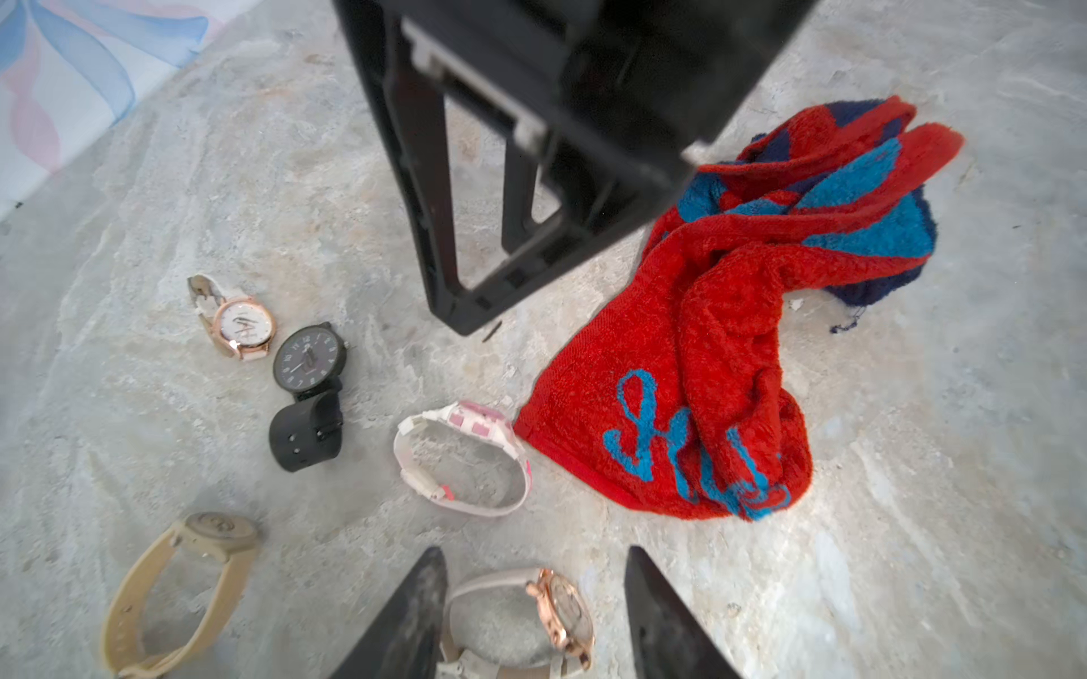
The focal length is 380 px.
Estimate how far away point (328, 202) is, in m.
0.270
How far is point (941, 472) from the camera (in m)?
0.182
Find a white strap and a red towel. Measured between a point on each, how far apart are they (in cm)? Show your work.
White strap: at (481, 422), depth ≈ 19.1 cm
Red towel: at (662, 408), depth ≈ 19.3 cm
Gap across the image ≈ 9.2 cm
Depth gap = 19.3 - 19.1 = 0.2 cm
Straight-line distance = √(gap across the image² + depth gap²) = √(9.2² + 0.2²) = 9.2 cm
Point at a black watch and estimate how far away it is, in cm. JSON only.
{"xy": [311, 357], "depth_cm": 21.9}
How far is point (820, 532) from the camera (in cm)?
17.8
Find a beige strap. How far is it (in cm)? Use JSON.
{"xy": [122, 644], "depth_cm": 17.9}
